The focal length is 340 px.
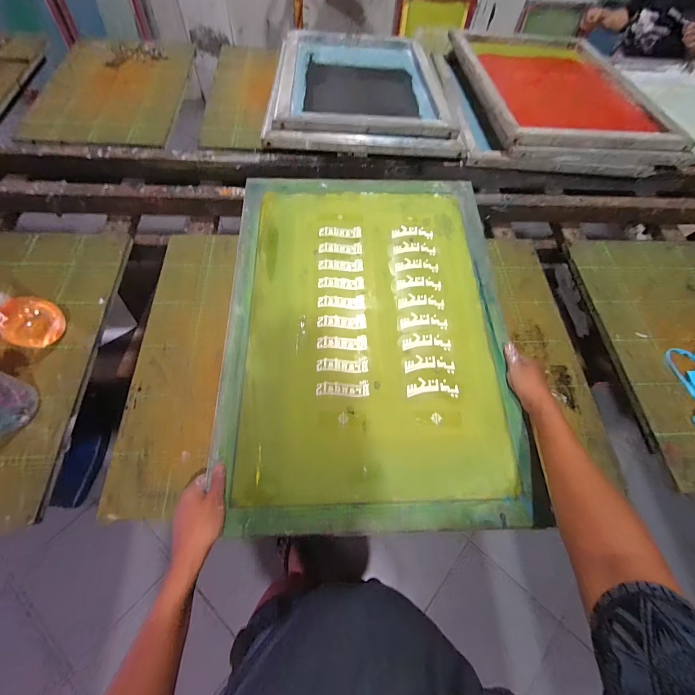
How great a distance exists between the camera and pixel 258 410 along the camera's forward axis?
0.550 meters

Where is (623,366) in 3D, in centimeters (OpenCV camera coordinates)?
(55.9, 3.9, 68.1)

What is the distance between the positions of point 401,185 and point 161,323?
23.61 inches

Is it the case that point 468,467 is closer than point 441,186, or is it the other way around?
point 468,467

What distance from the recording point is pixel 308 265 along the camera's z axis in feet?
2.198

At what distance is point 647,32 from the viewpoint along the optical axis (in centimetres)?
138.7

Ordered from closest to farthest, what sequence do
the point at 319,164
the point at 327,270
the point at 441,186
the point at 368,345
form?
the point at 368,345 → the point at 327,270 → the point at 441,186 → the point at 319,164

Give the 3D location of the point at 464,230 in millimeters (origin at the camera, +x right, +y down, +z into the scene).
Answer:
(250, -249, 716)

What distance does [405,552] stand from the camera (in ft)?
4.184

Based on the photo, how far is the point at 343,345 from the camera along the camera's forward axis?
60.2 cm

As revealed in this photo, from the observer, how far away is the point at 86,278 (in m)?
0.675

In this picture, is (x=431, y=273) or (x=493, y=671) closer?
(x=431, y=273)

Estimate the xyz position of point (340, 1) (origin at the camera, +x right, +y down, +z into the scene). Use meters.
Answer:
(-0.039, -2.071, 2.009)

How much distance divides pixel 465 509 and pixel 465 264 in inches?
17.68

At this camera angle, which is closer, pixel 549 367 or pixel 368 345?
pixel 368 345

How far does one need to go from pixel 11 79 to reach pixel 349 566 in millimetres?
1877

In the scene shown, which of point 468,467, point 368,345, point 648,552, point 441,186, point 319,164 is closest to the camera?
point 648,552

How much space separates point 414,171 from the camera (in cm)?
89.9

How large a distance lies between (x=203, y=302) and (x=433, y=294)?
0.470 m

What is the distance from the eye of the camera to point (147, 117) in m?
0.946

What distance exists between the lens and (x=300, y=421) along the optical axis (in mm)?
544

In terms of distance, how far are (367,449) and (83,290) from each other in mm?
641

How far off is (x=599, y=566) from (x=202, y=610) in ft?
4.008
